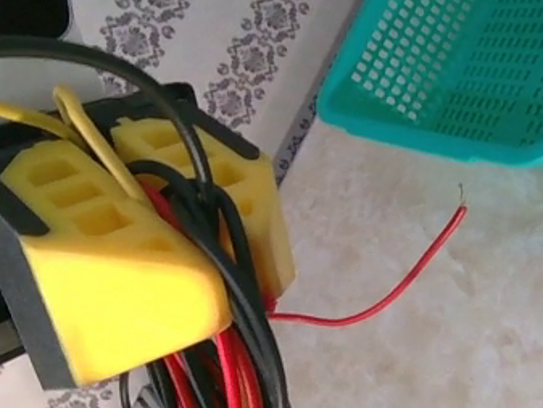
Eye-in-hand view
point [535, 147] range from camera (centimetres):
37.1
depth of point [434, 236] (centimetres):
54.4
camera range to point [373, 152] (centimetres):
65.5
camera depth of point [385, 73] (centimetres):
58.6
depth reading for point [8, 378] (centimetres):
72.5
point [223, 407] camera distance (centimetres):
15.1
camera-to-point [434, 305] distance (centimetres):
51.3
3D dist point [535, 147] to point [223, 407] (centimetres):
29.1
